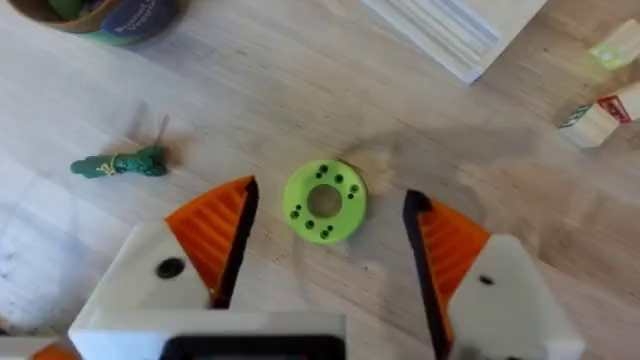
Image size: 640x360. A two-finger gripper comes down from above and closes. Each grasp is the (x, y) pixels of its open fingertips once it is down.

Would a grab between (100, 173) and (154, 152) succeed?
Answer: No

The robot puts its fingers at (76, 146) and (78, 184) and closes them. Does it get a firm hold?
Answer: No

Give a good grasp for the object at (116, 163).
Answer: [[124, 145], [124, 183]]

